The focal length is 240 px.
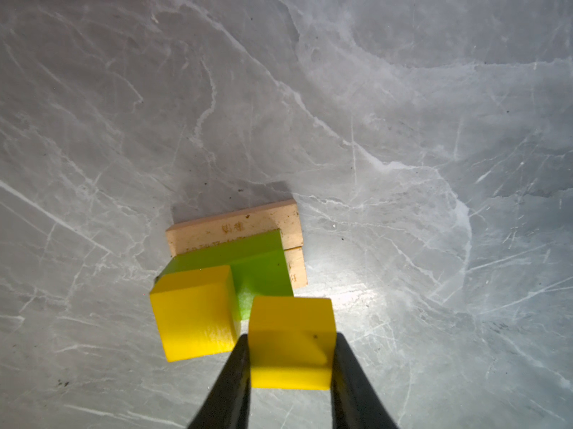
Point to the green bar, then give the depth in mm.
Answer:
(254,260), 110 mm

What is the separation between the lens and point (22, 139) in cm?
13.1

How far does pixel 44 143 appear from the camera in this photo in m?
0.132

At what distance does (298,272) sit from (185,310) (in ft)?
0.228

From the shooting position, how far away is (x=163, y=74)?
0.129 meters

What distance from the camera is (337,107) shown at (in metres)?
0.140

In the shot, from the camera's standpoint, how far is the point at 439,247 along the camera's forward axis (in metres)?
0.168

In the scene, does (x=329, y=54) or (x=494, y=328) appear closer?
(x=329, y=54)

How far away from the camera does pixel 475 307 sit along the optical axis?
183 mm

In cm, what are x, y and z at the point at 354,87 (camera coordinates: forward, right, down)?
(13.8, 3.9, -6.9)

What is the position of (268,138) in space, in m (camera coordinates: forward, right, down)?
(0.141, -0.010, -0.042)

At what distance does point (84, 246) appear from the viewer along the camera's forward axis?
0.147 metres

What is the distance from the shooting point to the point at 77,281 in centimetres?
15.2

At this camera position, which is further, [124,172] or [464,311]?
[464,311]

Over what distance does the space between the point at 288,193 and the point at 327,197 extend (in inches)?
0.99

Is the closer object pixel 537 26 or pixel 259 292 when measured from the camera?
pixel 259 292

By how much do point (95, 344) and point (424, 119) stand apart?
0.251 metres

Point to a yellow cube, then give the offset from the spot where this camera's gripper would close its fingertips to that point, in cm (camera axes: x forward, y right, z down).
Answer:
(289, 326), offset (-1.2, 0.0, -1.4)

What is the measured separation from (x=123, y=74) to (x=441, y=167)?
192mm
